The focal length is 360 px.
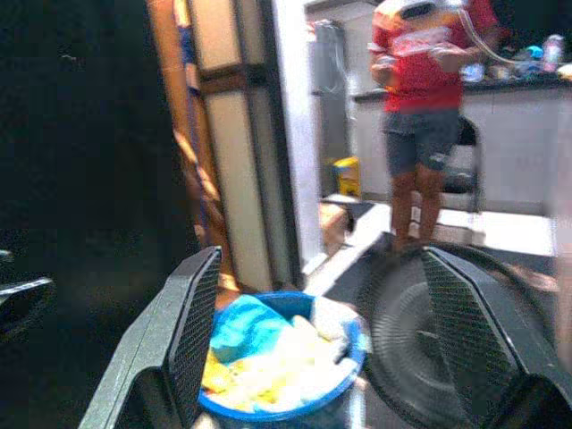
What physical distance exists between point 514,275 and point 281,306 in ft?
1.371

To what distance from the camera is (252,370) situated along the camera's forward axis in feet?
2.187

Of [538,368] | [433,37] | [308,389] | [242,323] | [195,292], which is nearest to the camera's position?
[538,368]

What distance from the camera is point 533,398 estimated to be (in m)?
0.066

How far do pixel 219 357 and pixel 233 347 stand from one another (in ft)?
0.101

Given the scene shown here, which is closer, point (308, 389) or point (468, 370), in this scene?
point (468, 370)

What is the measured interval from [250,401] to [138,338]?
0.592 m

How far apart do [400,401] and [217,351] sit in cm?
34.1

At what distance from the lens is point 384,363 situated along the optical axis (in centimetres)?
67.1

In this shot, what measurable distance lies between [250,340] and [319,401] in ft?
0.799

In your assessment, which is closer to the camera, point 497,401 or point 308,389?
point 497,401

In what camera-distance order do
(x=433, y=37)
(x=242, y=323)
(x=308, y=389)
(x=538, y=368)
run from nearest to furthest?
(x=538, y=368) < (x=308, y=389) < (x=242, y=323) < (x=433, y=37)

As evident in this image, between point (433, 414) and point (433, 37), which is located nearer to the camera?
point (433, 414)

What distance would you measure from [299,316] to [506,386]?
2.256ft

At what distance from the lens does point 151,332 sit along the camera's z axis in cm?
7.3

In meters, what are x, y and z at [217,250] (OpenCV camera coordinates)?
(-0.020, 0.012, 0.109)

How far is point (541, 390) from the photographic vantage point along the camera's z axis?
65 mm

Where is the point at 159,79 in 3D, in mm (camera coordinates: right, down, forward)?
(-250, -256, 718)

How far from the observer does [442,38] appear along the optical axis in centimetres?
140.5

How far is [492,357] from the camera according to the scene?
0.074 m

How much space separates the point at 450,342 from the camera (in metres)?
0.094

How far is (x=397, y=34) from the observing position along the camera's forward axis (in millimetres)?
1526

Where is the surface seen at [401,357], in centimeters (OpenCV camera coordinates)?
(21.3, 27.1, 66.4)
